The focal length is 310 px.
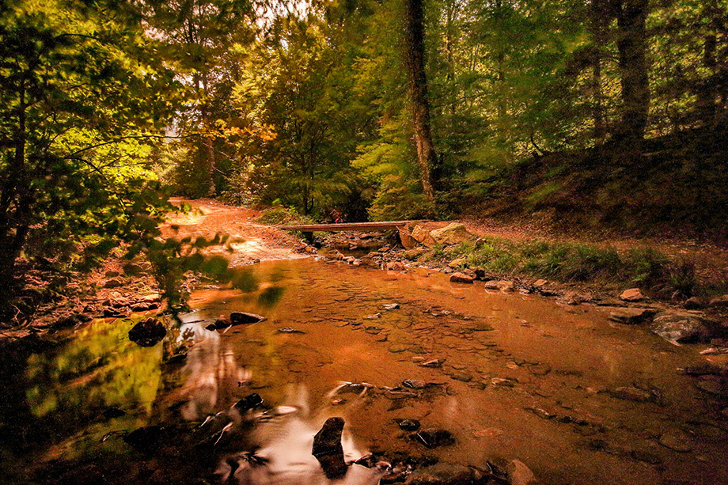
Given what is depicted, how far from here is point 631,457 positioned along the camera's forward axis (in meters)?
2.04

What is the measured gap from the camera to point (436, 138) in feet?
43.2

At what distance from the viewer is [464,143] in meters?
13.1

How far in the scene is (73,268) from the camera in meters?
2.25

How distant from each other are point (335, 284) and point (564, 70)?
786 centimetres

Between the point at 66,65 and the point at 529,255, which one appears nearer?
the point at 66,65

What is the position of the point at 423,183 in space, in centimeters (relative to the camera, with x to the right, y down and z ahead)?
(237, -235, 1249)

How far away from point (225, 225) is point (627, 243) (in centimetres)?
1365

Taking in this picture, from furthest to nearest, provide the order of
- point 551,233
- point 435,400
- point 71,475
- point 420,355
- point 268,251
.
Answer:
point 268,251 > point 551,233 > point 420,355 > point 435,400 > point 71,475

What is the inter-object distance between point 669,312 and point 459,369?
3311 millimetres

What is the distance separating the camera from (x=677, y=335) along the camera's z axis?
12.3 feet

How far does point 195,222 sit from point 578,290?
14.1 meters

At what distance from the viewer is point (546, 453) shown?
83.3 inches

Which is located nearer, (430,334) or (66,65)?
(66,65)

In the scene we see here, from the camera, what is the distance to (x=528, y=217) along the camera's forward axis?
33.9 ft

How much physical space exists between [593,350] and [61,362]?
610cm

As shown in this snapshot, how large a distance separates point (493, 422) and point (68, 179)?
3.26 m

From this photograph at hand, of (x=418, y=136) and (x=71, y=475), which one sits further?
(x=418, y=136)

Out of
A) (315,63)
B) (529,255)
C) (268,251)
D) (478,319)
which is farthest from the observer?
(315,63)

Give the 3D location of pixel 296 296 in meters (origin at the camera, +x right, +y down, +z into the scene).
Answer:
(-1.36, 1.08, 6.34)

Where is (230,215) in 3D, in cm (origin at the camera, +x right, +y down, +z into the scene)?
(-709, -143, 1673)

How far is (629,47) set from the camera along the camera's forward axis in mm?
6820

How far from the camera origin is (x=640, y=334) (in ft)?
13.1
